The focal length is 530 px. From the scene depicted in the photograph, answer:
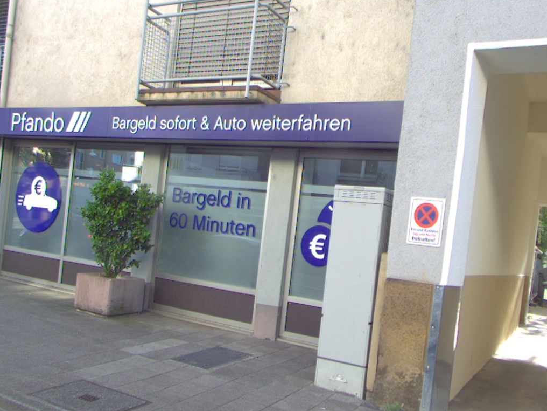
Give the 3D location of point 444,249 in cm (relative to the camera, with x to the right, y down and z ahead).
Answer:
(147, 37, 452)

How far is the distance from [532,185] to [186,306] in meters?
8.03

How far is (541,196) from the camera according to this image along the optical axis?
529 inches

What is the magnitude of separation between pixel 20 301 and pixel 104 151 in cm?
344

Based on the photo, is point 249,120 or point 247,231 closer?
point 249,120

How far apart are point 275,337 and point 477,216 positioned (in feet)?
9.58

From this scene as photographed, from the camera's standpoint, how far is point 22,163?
33.2 ft

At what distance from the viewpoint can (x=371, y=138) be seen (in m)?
5.92

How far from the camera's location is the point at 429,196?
15.1ft

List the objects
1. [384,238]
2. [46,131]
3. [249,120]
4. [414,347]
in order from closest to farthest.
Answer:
[414,347] → [384,238] → [249,120] → [46,131]

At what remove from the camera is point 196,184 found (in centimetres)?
838

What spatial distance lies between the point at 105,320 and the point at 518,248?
7.51 meters

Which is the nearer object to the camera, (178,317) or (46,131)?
(178,317)

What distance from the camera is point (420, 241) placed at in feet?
15.1

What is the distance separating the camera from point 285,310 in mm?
6838

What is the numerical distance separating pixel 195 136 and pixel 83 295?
261 cm

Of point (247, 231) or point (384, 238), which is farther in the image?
point (247, 231)

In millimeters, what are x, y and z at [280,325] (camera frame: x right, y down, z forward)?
(93, 1504, 6829)

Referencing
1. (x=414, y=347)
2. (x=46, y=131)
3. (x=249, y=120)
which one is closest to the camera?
(x=414, y=347)

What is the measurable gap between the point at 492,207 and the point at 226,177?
15.5ft

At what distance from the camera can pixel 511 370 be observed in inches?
277

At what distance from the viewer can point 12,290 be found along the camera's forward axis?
28.1 feet

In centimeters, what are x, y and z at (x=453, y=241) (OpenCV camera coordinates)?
(153, 30, 449)
